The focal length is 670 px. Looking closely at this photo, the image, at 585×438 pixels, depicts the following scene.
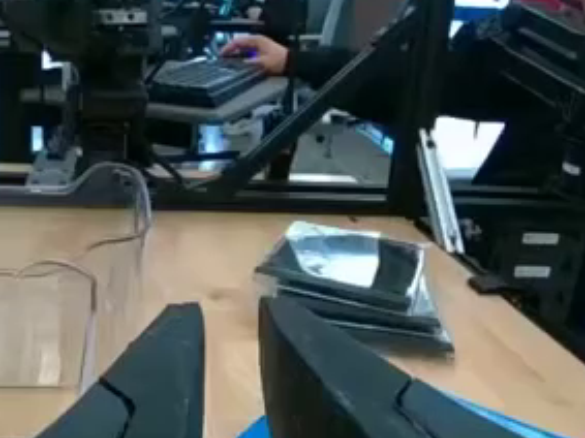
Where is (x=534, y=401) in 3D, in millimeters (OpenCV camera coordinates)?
(151, 117, 471)

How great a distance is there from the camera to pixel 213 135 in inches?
40.48

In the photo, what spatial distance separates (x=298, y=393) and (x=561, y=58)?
0.857m

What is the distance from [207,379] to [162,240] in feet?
0.805

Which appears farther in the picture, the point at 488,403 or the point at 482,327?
the point at 482,327

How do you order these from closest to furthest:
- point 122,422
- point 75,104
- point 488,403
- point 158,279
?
point 122,422 < point 488,403 < point 158,279 < point 75,104

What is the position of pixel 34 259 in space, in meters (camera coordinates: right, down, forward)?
(-0.233, 0.037, 0.576)

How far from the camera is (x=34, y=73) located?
108.0cm

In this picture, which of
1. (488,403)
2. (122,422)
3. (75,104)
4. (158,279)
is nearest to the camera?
(122,422)

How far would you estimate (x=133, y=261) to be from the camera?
597 millimetres

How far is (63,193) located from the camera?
710 millimetres

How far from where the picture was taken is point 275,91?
1208mm

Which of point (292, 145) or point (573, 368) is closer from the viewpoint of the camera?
point (573, 368)

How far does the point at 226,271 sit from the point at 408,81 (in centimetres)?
33.0

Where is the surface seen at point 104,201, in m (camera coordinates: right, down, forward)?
(-0.211, -0.020, 0.729)

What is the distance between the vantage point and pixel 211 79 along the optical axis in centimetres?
108.8

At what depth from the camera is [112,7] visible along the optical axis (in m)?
0.545

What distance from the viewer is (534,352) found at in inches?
21.22

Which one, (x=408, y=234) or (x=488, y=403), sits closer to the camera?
(x=488, y=403)

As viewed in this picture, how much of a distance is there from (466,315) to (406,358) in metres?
0.108

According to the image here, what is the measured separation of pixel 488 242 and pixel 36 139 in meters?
0.758

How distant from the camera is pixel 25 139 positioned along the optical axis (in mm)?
1129

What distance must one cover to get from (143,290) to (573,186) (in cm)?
57.5
